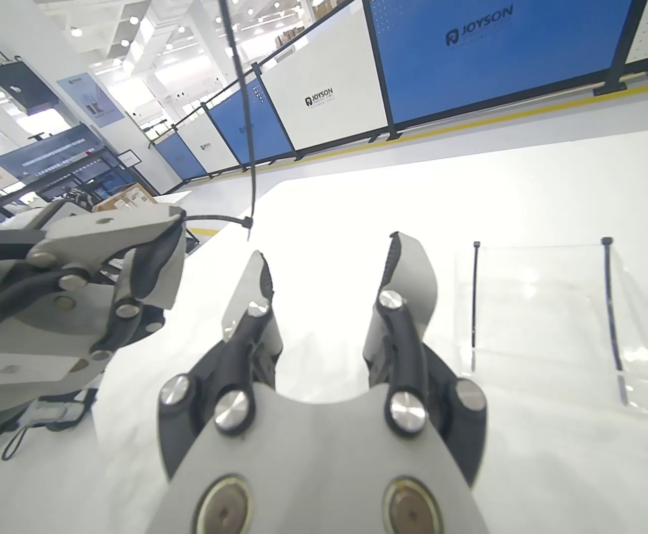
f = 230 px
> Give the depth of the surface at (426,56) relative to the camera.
66.2 in
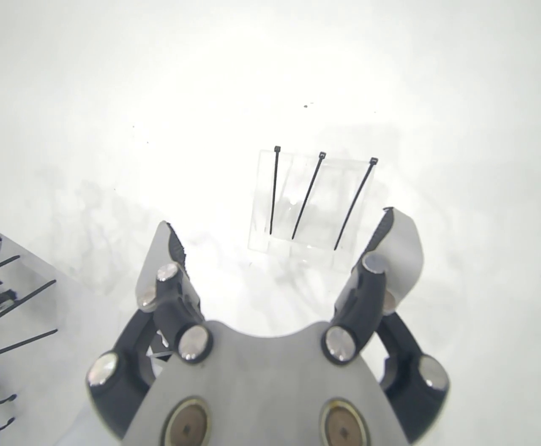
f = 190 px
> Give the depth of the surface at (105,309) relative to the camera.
12.6 in
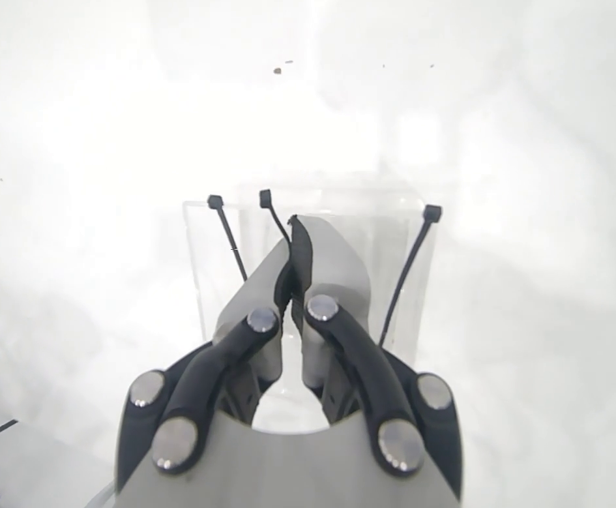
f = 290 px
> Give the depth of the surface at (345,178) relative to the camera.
5.1 in
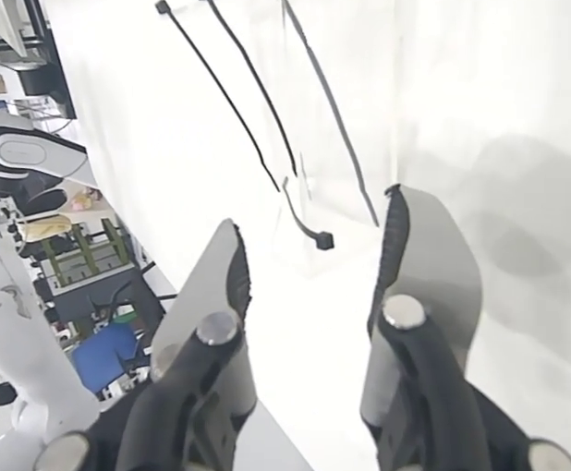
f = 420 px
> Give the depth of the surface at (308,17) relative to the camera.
5.9 in
